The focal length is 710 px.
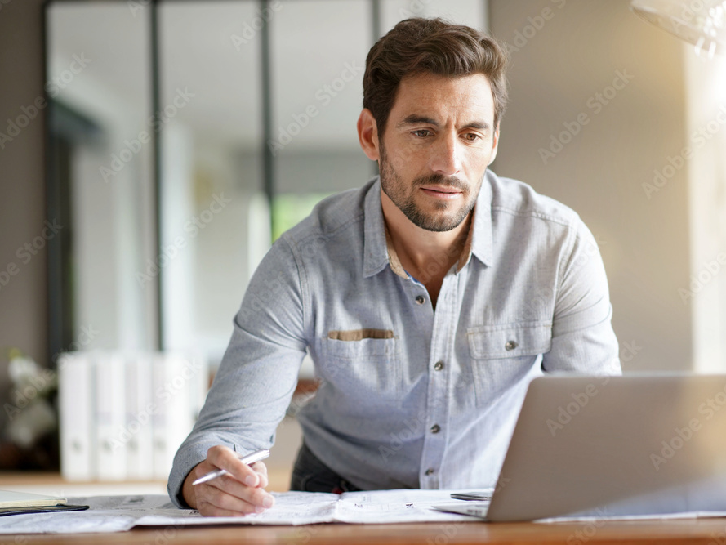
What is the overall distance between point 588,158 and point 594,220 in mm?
214

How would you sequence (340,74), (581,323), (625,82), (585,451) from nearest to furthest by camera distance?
(585,451)
(581,323)
(625,82)
(340,74)

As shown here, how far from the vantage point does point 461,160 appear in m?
1.39

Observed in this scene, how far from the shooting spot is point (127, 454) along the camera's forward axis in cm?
254

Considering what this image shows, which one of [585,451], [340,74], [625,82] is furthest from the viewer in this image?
[340,74]

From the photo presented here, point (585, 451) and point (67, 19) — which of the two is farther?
point (67, 19)

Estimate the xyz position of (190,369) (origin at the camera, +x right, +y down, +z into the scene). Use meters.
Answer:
(-0.65, 0.36, 2.66)

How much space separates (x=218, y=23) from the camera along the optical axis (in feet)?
9.47

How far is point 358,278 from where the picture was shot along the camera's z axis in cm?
148

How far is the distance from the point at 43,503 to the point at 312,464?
65cm

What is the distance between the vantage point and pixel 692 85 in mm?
2467

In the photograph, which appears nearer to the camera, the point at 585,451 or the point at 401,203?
the point at 585,451

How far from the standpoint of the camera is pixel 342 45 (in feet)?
9.36

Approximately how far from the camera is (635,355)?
235cm

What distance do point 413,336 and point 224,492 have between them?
0.56m

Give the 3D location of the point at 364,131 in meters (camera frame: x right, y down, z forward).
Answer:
(0.00, -0.32, 1.62)

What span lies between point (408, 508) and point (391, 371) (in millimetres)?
435

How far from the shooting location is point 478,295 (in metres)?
1.47

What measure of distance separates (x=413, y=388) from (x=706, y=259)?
1.51 m

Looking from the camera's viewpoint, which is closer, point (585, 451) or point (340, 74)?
point (585, 451)

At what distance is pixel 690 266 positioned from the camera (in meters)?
2.40

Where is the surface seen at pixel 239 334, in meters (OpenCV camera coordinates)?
(-0.24, 0.12, 1.36)

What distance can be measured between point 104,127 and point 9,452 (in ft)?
4.30
